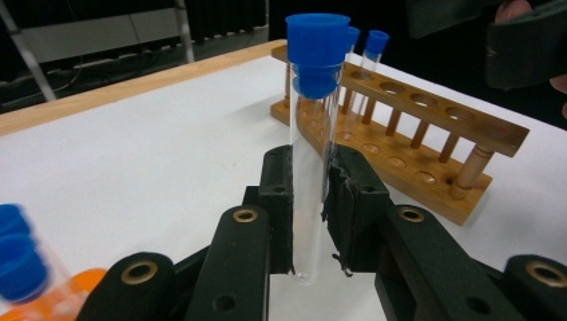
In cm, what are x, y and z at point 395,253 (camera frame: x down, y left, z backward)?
(2.1, -2.5, -6.6)

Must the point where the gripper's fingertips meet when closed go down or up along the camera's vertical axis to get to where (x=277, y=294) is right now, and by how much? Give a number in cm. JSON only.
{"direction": "down", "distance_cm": 8.4}

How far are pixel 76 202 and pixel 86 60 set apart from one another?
6.586ft

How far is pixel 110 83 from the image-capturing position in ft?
5.615

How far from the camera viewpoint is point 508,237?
0.243 meters

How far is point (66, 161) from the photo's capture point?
0.293 metres

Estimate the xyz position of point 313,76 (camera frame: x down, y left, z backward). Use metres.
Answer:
(-0.019, -0.007, -0.066)

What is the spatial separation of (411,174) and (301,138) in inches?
9.16

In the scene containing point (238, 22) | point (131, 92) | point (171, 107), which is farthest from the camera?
point (238, 22)

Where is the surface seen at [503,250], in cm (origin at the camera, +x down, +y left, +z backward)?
(7.2, -17.8, -23.3)

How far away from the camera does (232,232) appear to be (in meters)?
0.067

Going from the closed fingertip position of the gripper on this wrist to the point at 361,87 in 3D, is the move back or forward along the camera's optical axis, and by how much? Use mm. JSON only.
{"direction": "forward", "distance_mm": 146}

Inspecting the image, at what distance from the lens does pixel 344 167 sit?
8.6 centimetres

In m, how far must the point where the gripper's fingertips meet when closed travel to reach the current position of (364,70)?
0.186

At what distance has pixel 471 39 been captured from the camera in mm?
828

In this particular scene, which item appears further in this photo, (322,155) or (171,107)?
(171,107)

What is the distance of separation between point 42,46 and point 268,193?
174.6 cm

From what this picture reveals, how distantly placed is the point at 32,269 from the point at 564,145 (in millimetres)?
497

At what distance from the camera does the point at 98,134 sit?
32.8 cm

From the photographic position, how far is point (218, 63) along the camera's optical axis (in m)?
0.538

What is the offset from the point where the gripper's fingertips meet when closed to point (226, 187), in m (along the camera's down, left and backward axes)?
(0.018, 0.063, -0.160)

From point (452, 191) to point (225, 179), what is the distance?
0.207 metres

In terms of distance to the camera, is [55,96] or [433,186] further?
[55,96]

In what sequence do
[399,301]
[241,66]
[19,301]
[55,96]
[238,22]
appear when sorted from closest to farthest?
1. [399,301]
2. [19,301]
3. [241,66]
4. [55,96]
5. [238,22]

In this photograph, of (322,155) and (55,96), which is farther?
(55,96)

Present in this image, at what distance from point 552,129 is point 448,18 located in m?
0.325

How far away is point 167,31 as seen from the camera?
1655 millimetres
